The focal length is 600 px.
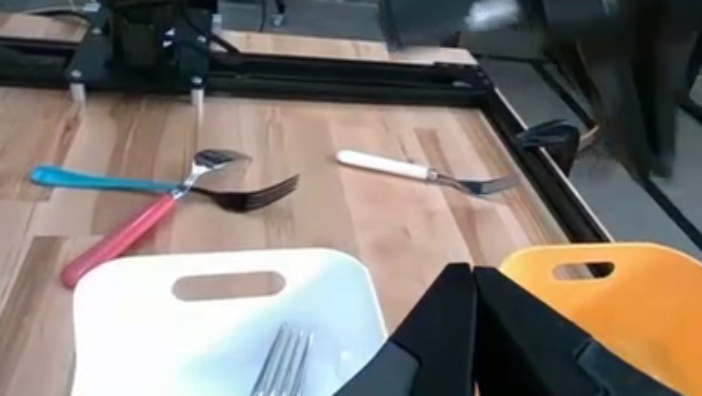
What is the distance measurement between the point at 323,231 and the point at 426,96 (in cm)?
26.9

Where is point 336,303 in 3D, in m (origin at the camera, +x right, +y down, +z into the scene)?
(-0.007, 0.058, 0.332)

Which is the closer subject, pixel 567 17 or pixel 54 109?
pixel 567 17

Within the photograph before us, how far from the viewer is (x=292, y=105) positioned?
0.64 metres

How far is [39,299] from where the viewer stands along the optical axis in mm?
387

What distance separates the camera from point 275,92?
2.103 feet

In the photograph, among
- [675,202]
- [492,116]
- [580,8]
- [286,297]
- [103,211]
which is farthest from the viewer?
[675,202]

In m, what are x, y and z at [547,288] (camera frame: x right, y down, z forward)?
(0.128, 0.059, 0.376)

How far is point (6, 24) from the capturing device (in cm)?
68.7

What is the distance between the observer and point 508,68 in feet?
10.29

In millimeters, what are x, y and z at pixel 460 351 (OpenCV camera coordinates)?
(13, 18, 70)

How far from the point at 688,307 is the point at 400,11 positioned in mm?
273

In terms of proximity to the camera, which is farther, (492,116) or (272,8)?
(272,8)

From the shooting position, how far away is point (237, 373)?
34.4cm

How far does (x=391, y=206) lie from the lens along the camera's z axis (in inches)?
20.04

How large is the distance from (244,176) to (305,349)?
220 millimetres

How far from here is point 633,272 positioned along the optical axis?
0.38 m

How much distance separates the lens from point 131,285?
304mm

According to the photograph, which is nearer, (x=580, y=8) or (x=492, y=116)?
(x=580, y=8)

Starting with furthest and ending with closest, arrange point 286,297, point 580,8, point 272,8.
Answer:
point 272,8 → point 286,297 → point 580,8

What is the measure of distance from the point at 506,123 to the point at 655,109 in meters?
0.41

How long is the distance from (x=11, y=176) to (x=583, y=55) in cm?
43.7

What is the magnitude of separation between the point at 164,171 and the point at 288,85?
18.5cm
